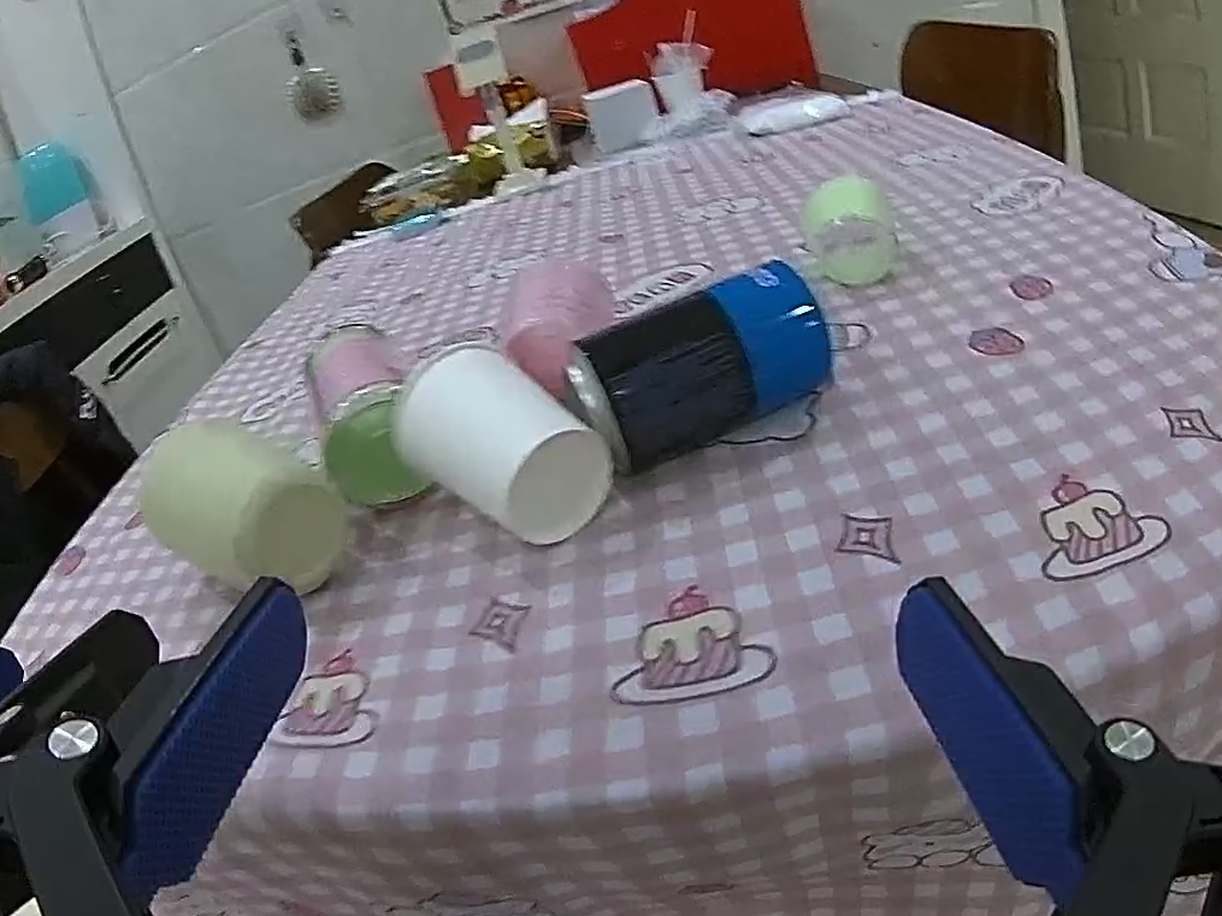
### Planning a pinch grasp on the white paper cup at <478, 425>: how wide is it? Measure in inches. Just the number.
2.3

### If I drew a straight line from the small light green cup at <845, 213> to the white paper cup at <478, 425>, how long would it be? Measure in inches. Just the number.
10.1

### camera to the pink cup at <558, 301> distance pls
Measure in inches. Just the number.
16.4

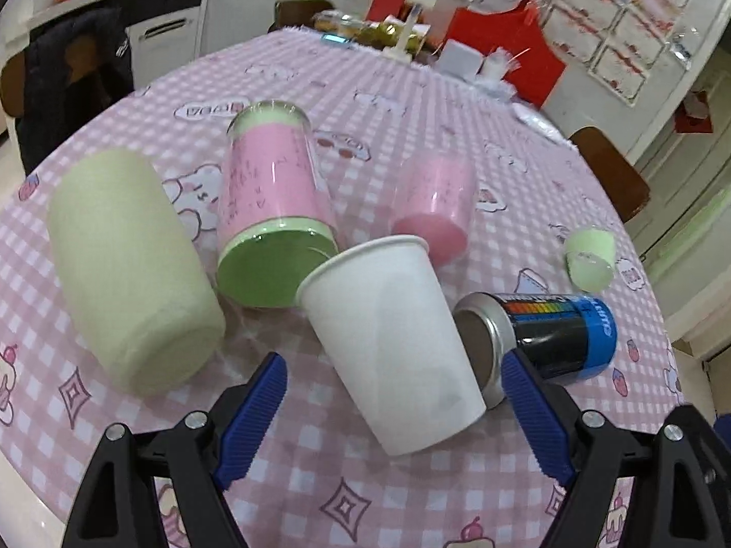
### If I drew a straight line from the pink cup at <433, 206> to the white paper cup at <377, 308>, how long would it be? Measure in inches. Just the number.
3.8

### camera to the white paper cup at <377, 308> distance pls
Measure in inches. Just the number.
5.1

